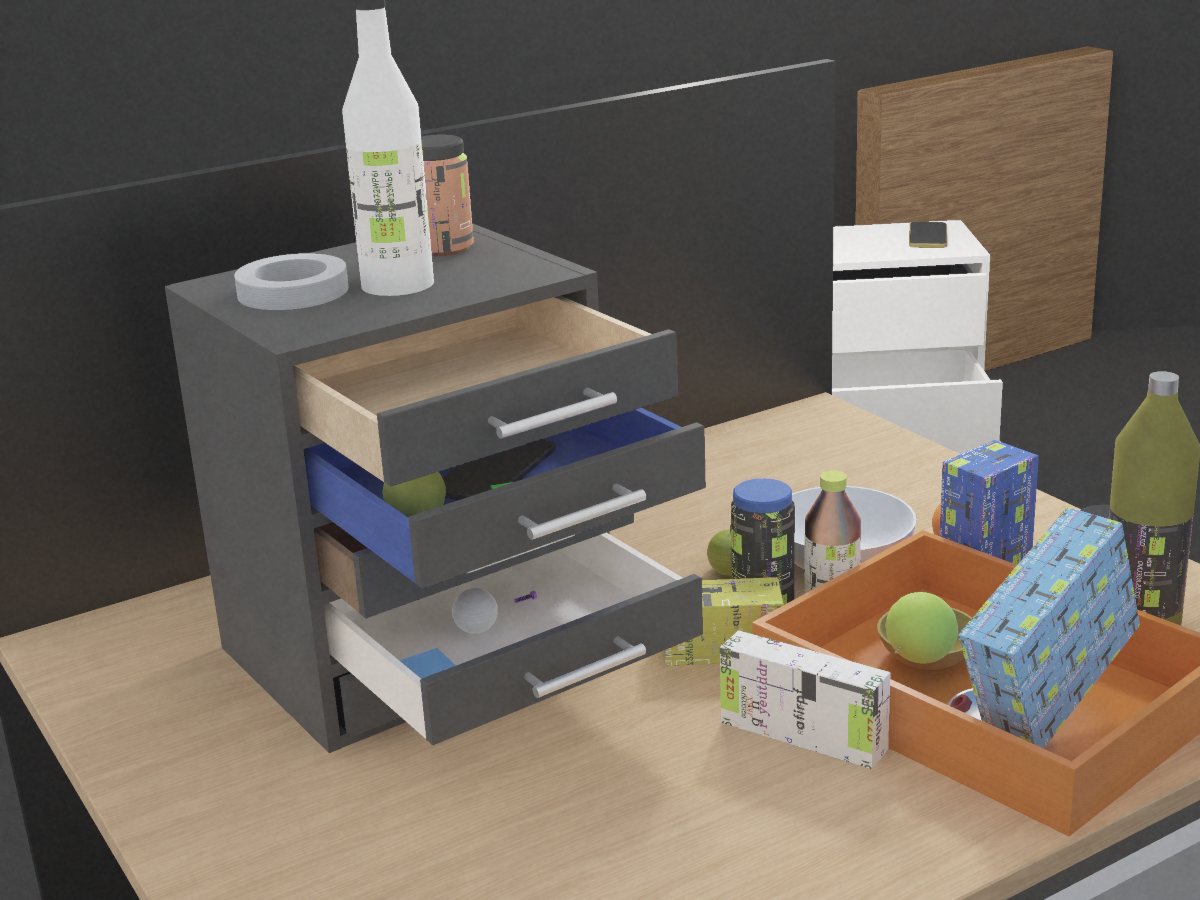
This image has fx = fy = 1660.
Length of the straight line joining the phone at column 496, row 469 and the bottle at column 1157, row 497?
about 0.71m
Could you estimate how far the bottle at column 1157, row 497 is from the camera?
about 1.78m
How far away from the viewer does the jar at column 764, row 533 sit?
about 1.91m
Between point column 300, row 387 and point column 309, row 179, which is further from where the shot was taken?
point column 309, row 179
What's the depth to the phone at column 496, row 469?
about 1.69m
